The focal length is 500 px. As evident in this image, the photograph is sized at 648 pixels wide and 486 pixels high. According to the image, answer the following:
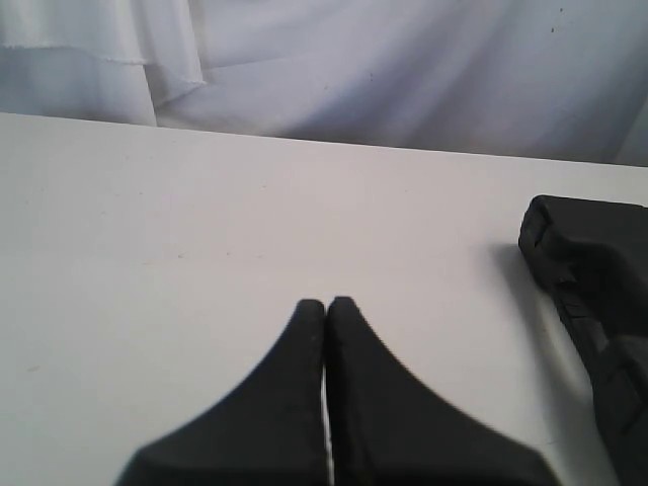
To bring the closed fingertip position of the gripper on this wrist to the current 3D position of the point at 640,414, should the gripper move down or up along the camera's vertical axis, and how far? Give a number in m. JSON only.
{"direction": "down", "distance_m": 0.072}

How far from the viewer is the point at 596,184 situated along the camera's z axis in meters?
0.619

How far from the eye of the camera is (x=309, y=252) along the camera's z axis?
0.468 m

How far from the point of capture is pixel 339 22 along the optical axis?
30.48 inches

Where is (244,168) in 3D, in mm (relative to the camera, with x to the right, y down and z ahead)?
(-95, -64, 611)

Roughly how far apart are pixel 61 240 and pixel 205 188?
15.5cm

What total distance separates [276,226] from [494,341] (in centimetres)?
23.1

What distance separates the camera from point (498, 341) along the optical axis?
15.16 inches

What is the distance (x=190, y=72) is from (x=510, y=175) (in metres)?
0.523

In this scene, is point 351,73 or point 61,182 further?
point 351,73

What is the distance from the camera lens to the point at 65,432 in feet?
0.996

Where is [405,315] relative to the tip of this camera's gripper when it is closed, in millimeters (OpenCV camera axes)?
(66, 45, 284)

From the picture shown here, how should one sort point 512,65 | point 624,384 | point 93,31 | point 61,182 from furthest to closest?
point 512,65 → point 93,31 → point 61,182 → point 624,384

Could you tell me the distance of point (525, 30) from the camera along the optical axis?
0.770m

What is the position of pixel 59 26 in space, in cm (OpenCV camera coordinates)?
(-39.1, -28.8, 74.8)

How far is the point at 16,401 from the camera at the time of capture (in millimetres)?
320

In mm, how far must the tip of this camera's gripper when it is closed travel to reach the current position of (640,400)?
235

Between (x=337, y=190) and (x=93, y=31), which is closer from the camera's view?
(x=337, y=190)

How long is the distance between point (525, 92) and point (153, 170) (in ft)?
1.967

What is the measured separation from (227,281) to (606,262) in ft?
0.994

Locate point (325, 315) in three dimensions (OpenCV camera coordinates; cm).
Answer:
(0.1, 2.0, 10.6)

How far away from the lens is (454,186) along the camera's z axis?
0.597 metres

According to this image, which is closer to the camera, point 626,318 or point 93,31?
point 626,318

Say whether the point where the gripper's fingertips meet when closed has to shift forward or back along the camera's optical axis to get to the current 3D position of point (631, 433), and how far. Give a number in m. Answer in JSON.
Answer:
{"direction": "forward", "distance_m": 0.157}

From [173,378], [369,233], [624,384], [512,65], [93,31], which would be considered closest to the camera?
[624,384]

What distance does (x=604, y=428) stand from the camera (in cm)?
30.5

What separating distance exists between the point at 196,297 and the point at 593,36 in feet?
2.348
